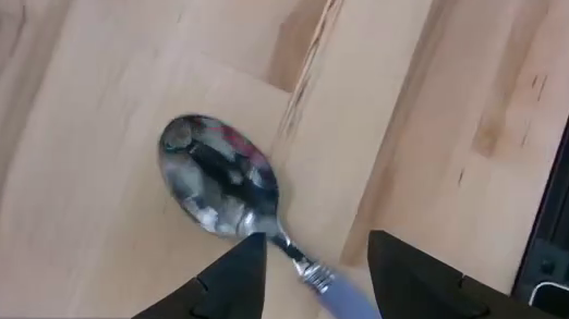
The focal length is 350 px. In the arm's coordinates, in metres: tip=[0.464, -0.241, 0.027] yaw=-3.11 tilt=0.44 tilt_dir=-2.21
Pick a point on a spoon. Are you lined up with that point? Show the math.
Spoon: pixel (220, 182)
Where the gripper would land: (300, 238)
Gap right in the image: about -0.029 m
Gap up in the image: about 0.021 m
Image right, in the arm's axes = (cos(yaw), sin(yaw)) = (cos(-3.11), sin(-3.11)) = (-1.000, -0.032)
Image up, in the arm's axes = (-sin(yaw), cos(yaw)) = (0.032, -1.000)
Move = gap right * image right + gap up * image up = -0.029 * (-1.000, -0.032) + 0.021 * (0.032, -1.000) = (0.030, -0.020) m
Goal = tip + move = (0.464, -0.241) + (0.030, -0.020) = (0.494, -0.261) m
Length of the move = sqrt(0.030^2 + (-0.020)^2) = 0.036 m
Lined up (within 0.02 m)? 0.036 >= 0.02, so no
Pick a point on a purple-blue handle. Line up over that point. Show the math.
Purple-blue handle: pixel (344, 299)
Where the gripper would land: (300, 238)
Gap right in the image: about 0.017 m
Gap up in the image: about -0.024 m
Image right, in the arm's axes = (cos(yaw), sin(yaw)) = (cos(-3.11), sin(-3.11)) = (-1.000, -0.032)
Image up, in the arm's axes = (-sin(yaw), cos(yaw)) = (0.032, -1.000)
Move = gap right * image right + gap up * image up = 0.017 * (-1.000, -0.032) + (-0.024) * (0.032, -1.000) = (-0.018, 0.023) m
Goal = tip + move = (0.464, -0.241) + (-0.018, 0.023) = (0.446, -0.218) m
Length of the move = sqrt((-0.018)^2 + 0.023^2) = 0.029 m
Lined up before moving (within 0.02 m)? 0.029 >= 0.02, so no
